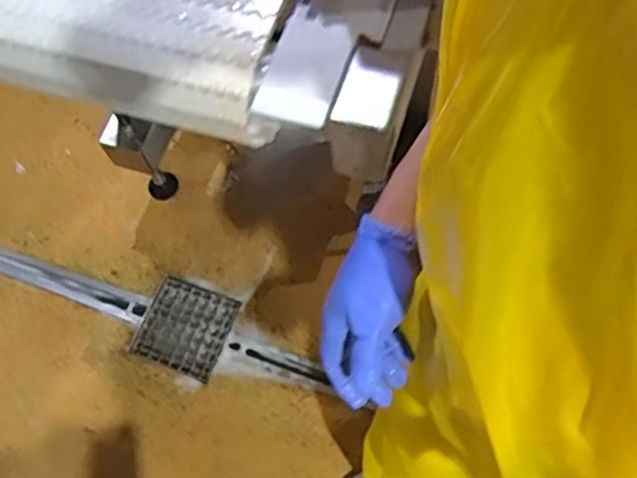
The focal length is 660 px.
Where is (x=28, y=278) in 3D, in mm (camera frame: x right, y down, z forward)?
(-673, 92, 1537)

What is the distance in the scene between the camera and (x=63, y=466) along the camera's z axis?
1.338 m

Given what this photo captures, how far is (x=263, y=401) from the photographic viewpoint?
1402mm

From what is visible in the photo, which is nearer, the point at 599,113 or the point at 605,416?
the point at 599,113

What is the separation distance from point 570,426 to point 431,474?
42.8cm

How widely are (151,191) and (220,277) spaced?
0.264 metres

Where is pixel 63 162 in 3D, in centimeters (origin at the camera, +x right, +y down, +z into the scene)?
(-64.1, -19.3, 166.6)

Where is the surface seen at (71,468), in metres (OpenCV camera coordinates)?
(-0.501, 0.464, 1.340)

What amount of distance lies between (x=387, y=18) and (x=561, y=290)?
370mm

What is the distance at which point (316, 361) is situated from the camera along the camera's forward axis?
1.434m

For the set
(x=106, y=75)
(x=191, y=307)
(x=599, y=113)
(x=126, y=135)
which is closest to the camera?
(x=599, y=113)

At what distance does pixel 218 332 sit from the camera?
1.492 m

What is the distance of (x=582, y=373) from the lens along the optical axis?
0.357 m

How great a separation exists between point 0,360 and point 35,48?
1000 mm

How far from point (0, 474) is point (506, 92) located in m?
1.400

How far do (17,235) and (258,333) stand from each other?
66.9 centimetres

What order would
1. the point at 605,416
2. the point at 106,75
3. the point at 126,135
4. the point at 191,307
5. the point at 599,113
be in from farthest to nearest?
1. the point at 191,307
2. the point at 126,135
3. the point at 106,75
4. the point at 605,416
5. the point at 599,113

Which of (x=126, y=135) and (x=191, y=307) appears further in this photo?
(x=191, y=307)

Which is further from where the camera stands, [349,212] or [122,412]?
[349,212]

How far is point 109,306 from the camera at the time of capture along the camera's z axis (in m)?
1.496

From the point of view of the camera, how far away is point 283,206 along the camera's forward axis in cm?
159.1

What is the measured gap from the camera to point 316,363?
4.695 ft

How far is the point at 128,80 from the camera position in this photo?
0.605m
